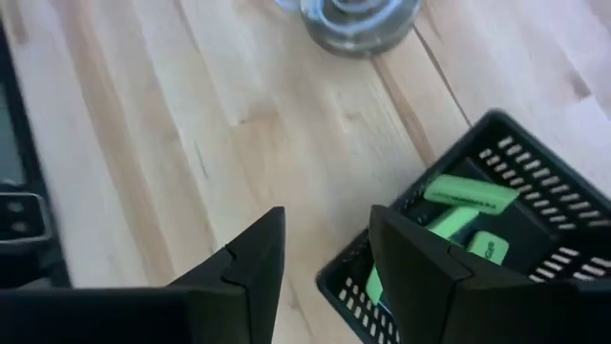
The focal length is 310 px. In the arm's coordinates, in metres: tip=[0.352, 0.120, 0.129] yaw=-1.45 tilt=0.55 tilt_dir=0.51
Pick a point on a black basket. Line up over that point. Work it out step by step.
Black basket: pixel (555, 224)
Going straight down, the gripper lands at: (357, 218)
Gap right in the picture ≈ 0.135 m
Gap up in the picture ≈ -0.003 m
Picture right, in the arm's axes = (cos(yaw), sin(yaw)) = (cos(-1.45), sin(-1.45)) = (0.121, -0.993)
Picture up, in the arm's axes = (-sin(yaw), cos(yaw)) = (0.993, 0.121)
Move = gap right · picture right + gap up · picture up = 0.135 · (0.121, -0.993) + (-0.003) · (0.993, 0.121) = (0.013, -0.134) m
Goal = tip + move = (0.352, 0.120) + (0.013, -0.134) = (0.365, -0.014) m
Distance to move = √(0.013² + (-0.134)²) = 0.135 m
Lined up before moving (within 0.02 m)? 0.135 ≥ 0.02, so no
